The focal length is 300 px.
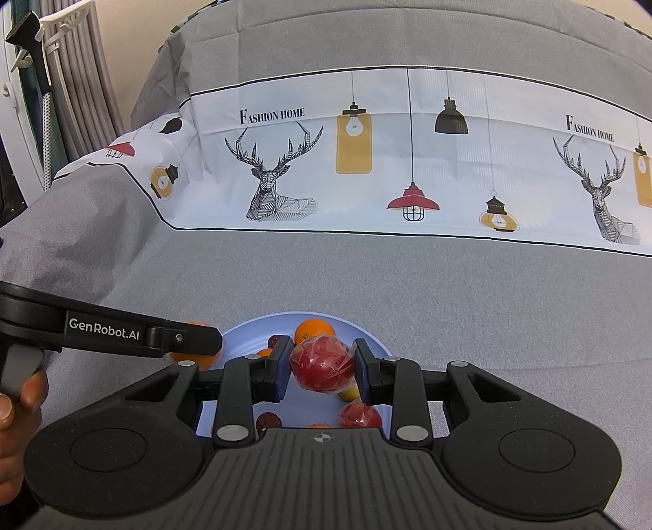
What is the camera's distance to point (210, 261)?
424 mm

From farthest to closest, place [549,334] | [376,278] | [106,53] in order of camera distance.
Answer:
1. [106,53]
2. [376,278]
3. [549,334]

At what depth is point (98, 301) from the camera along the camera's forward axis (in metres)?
0.373

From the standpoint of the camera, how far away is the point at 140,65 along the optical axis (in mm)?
674

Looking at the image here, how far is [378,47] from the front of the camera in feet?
1.385

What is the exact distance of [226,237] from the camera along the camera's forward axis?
0.469 meters

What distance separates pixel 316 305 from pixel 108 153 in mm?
481

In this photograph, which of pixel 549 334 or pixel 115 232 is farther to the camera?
pixel 115 232

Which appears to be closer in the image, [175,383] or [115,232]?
[175,383]

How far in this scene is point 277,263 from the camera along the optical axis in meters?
0.402

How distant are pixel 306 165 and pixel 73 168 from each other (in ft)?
1.467

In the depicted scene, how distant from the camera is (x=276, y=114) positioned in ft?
1.684

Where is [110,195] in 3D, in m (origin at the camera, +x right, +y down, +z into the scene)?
(-0.341, -0.123, 0.390)

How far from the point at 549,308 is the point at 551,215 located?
209 mm

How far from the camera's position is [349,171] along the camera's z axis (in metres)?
0.493

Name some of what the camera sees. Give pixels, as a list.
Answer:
- film-wrapped red fruit (322, 364)

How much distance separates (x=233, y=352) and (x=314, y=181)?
0.332m

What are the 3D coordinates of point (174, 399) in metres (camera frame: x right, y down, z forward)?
(-0.038, 0.032, 0.066)
